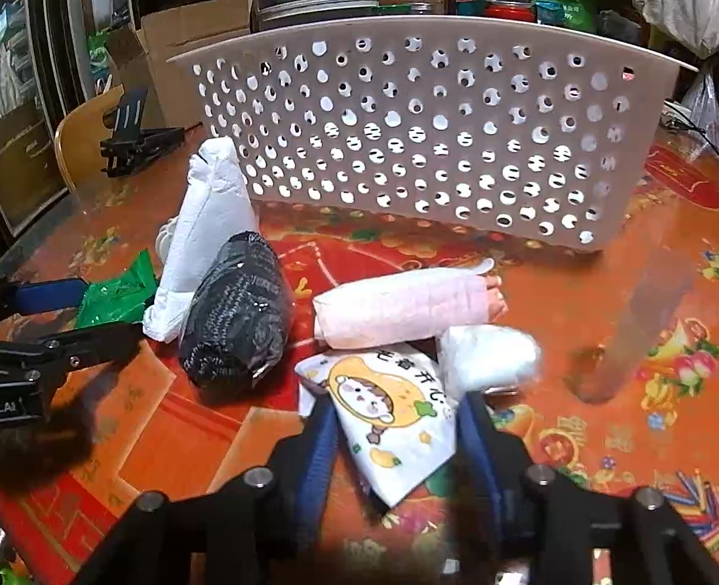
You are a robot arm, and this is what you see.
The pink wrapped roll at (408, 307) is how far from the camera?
About 13.4cm

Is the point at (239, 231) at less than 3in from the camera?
Nope

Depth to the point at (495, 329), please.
About 12.5cm

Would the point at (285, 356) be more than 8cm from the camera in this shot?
Yep

